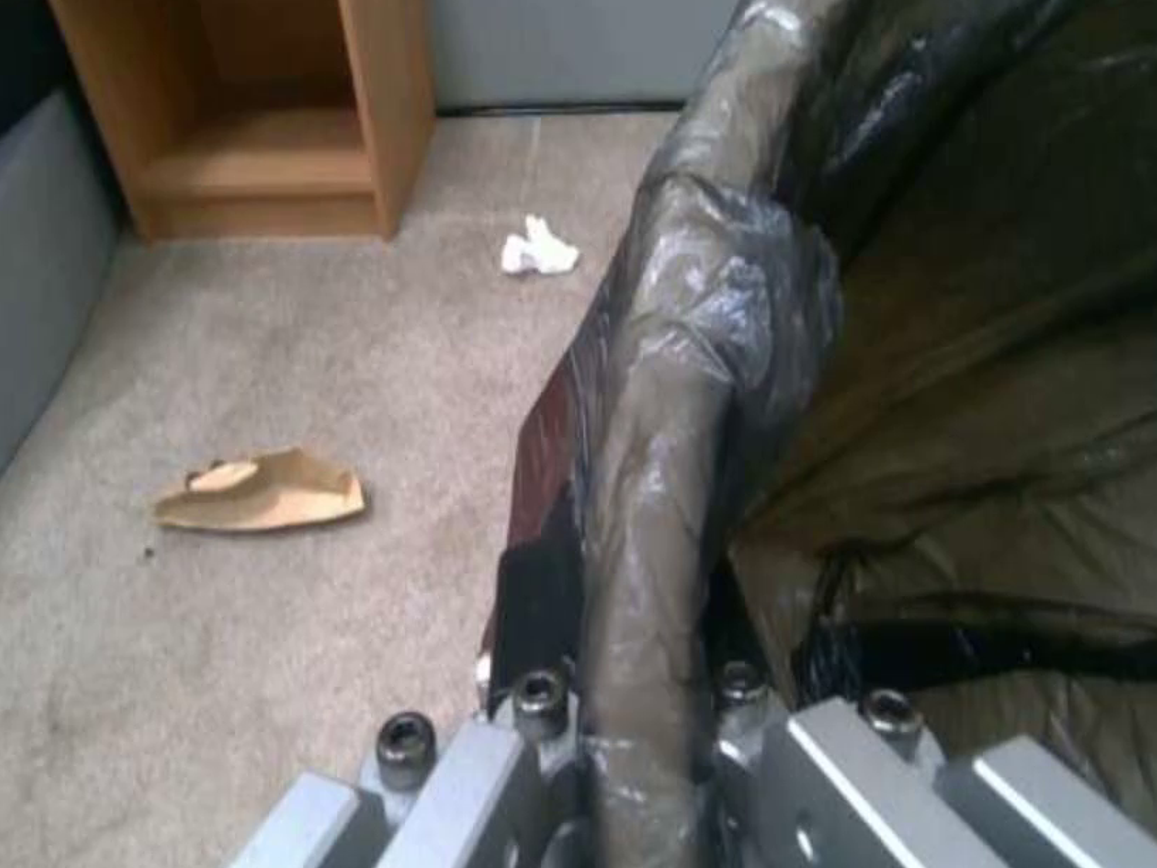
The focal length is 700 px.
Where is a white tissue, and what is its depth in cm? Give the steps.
Location: (543, 251)
Opposite edges: (504, 244), (571, 244)
Span in the image = 571 - 504 = 67 px
Actual span ≈ 9.5 cm
Distance from the camera = focal length · actual span / span in the image = 700 · 9.5 / 67 = 99.3 cm
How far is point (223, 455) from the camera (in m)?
0.831
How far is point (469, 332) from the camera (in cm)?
91.8
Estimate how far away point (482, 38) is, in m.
1.180
